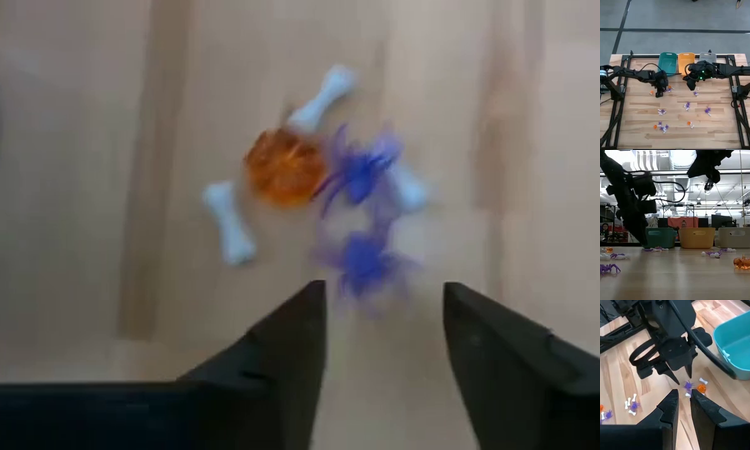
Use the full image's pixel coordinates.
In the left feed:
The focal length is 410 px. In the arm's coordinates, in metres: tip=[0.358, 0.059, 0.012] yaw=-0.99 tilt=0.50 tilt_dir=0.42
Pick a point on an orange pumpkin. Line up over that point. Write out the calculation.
Orange pumpkin: pixel (280, 168)
Going straight down, the gripper lands at: (376, 298)
Gap right in the image ≈ -0.031 m
Gap up in the image ≈ 0.041 m
Image right, in the arm's axes = (cos(yaw), sin(yaw)) = (cos(-0.99), sin(-0.99)) = (0.549, -0.836)
Image up, in the arm's axes = (-sin(yaw), cos(yaw)) = (0.836, 0.549)
Move = gap right × image right + gap up × image up = -0.031 × (0.549, -0.836) + 0.041 × (0.836, 0.549) = (0.017, 0.048) m
New position = tip + move = (0.358, 0.059) + (0.017, 0.048) = (0.375, 0.107) m
Distance to move = √(0.017² + 0.048²) = 0.051 m
Lined up before the move (within 0.02 m)? 0.051 ≥ 0.02, so no
